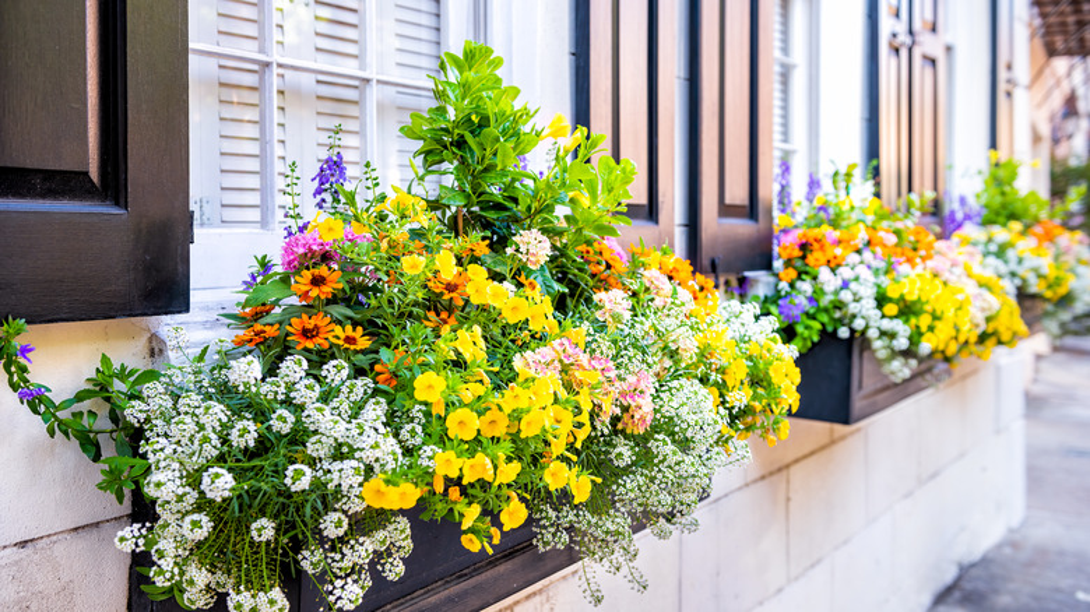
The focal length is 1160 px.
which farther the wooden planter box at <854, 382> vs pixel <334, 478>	The wooden planter box at <854, 382>
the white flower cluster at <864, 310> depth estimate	12 feet
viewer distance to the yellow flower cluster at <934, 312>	13 feet
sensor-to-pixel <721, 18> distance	12 feet
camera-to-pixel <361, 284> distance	8 feet
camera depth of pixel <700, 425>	9 feet
